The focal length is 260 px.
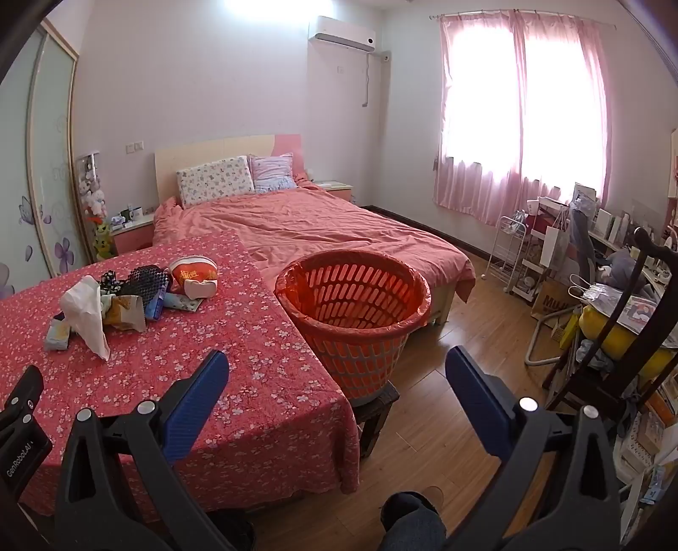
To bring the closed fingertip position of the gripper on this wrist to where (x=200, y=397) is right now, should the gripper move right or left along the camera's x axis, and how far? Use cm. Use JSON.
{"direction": "left", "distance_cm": 5.0}

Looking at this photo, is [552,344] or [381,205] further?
[381,205]

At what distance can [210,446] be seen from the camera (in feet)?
0.607

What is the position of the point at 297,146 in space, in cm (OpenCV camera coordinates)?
(-43.0, -136.8, 247.2)

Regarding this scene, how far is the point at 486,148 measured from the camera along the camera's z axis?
1.928 m

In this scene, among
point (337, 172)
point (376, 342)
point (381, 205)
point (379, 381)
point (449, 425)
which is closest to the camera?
point (376, 342)

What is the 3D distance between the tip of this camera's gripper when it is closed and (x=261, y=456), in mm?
207

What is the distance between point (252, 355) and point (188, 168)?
222.0 cm

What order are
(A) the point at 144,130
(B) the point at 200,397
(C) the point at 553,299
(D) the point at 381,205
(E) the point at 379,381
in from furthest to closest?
1. (D) the point at 381,205
2. (A) the point at 144,130
3. (C) the point at 553,299
4. (E) the point at 379,381
5. (B) the point at 200,397

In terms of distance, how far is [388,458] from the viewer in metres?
0.782

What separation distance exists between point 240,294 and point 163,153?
2229 millimetres

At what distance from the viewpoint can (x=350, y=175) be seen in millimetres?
3110

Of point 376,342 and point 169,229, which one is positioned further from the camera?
point 169,229

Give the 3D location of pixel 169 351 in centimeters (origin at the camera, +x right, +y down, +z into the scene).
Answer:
(-22.5, 9.9, 28.5)

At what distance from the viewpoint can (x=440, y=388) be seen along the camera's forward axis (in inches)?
41.96

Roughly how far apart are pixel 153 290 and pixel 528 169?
249.5 centimetres

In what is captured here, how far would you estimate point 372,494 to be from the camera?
25.74 inches

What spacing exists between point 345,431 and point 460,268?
3.775 ft

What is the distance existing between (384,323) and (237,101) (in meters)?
2.501

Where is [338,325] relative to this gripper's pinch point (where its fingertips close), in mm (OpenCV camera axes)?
(-1, 88, 527)

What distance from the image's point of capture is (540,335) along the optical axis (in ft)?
4.370

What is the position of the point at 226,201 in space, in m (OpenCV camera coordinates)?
(-0.926, -0.614, 1.945)

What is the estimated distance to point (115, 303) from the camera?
28.8 centimetres

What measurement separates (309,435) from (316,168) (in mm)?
2922

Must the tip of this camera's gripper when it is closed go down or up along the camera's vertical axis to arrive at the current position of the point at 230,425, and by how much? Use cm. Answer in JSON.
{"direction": "down", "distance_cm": 10.9}

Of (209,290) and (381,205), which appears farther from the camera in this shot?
(381,205)

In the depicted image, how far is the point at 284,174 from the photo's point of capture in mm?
2357
